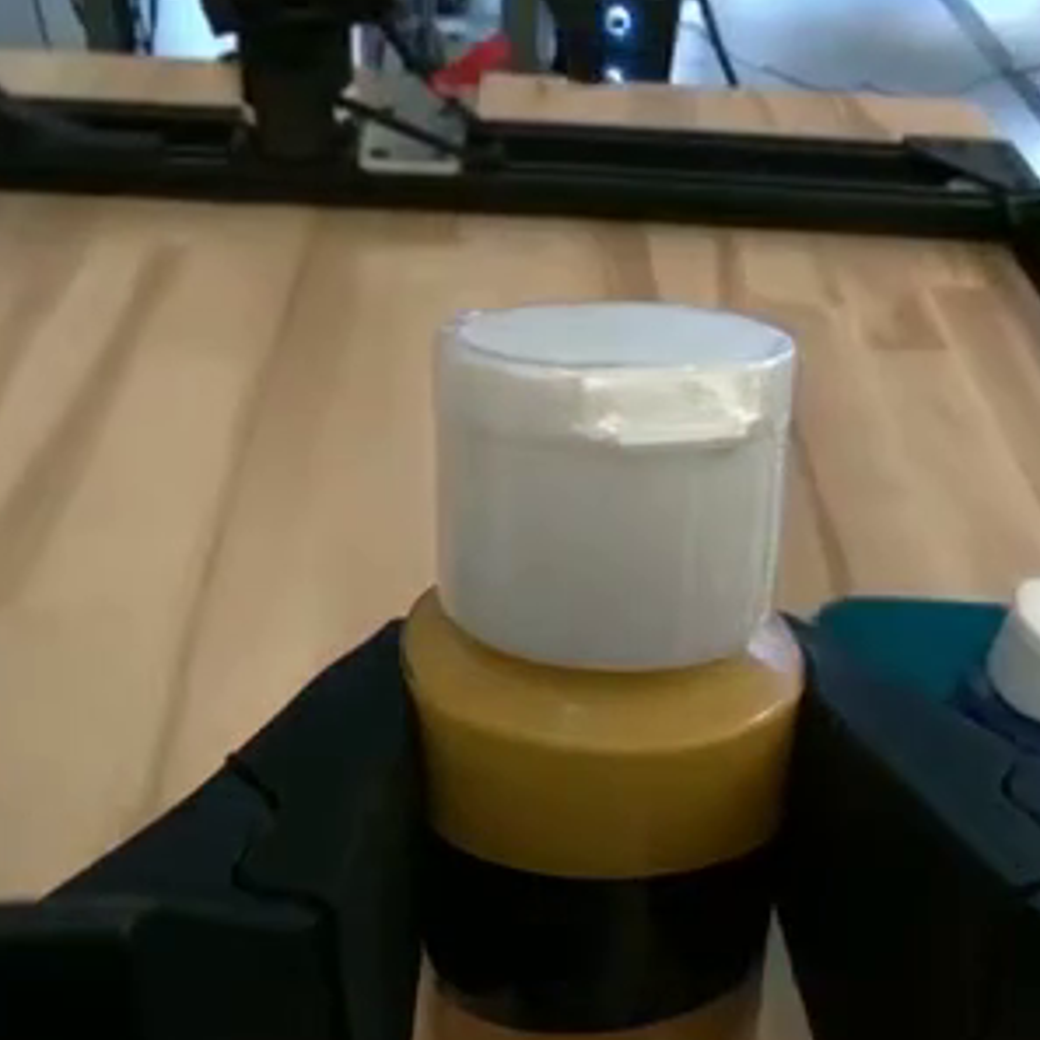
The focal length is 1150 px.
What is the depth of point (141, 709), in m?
0.333
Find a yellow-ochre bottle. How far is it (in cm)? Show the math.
Position in the image: (600, 653)
Edges: (418, 712), (793, 712)
Span in the image = 793 - 418 = 375 px
Real span: about 2.7 cm
Distance from the camera = focal length * real span / span in the image = 1150 * 2.7 / 375 = 8.3 cm
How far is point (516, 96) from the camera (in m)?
0.676
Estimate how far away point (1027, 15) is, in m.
3.355
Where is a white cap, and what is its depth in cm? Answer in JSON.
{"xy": [607, 400], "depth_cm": 7.4}
